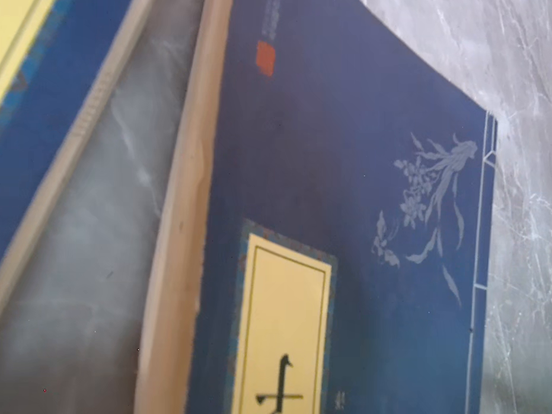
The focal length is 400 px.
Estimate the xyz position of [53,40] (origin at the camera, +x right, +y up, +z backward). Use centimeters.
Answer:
(-4.5, 3.1, -8.6)

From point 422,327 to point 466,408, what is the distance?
39 mm

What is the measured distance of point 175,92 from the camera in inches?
4.59

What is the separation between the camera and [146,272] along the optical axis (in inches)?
4.09

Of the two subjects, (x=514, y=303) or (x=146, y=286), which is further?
(x=514, y=303)

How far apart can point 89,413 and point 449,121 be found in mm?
151

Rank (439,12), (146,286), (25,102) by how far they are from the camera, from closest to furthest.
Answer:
1. (25,102)
2. (146,286)
3. (439,12)

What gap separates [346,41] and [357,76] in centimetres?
1.1

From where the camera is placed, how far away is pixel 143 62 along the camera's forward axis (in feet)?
0.370

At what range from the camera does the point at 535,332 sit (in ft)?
0.609

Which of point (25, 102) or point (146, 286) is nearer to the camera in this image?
point (25, 102)

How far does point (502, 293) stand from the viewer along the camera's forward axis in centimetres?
17.7

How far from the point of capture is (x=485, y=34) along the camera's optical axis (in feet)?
0.641

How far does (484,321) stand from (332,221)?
0.298 feet

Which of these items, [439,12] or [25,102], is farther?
[439,12]

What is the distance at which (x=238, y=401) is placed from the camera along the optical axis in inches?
3.23

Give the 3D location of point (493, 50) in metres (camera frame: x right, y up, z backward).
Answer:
(0.104, 0.069, -0.196)

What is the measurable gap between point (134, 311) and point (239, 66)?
0.063 m

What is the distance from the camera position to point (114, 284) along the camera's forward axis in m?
0.100

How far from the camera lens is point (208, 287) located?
8.3 cm

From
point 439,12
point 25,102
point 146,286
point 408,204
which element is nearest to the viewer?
point 25,102

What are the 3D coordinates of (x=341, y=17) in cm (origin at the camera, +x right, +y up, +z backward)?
(2.1, 5.5, -13.2)

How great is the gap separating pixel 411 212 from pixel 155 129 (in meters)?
0.086
